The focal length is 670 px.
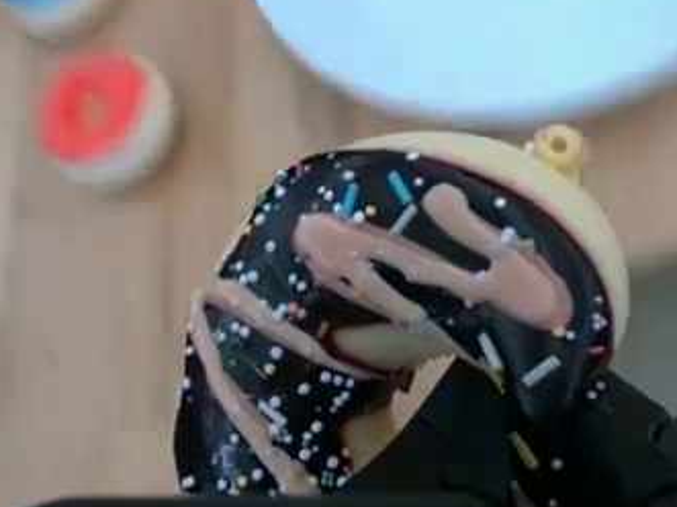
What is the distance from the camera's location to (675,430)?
0.064 metres

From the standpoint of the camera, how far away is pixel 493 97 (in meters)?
0.192

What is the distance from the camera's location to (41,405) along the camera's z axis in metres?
0.243

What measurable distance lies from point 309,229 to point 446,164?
22 mm

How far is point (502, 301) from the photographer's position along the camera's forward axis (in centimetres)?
8.4

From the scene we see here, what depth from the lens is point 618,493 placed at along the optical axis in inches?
2.26

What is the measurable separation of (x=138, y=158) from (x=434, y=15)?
111 mm

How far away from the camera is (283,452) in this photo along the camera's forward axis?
0.328 ft

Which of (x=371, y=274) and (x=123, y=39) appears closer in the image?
(x=371, y=274)

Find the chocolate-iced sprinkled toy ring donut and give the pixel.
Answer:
(391,303)

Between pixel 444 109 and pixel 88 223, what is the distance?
13.7cm

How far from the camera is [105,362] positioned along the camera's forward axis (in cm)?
23.8

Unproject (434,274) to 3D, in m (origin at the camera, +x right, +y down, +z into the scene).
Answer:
(0.013, 0.003, 0.087)

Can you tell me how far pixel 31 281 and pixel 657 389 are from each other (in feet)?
0.705

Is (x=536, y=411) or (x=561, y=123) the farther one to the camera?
(x=561, y=123)

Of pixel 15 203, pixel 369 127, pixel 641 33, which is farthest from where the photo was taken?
pixel 15 203

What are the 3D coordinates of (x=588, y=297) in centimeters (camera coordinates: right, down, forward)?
(3.3, 0.6, 8.3)

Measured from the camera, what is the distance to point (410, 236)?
0.089 m
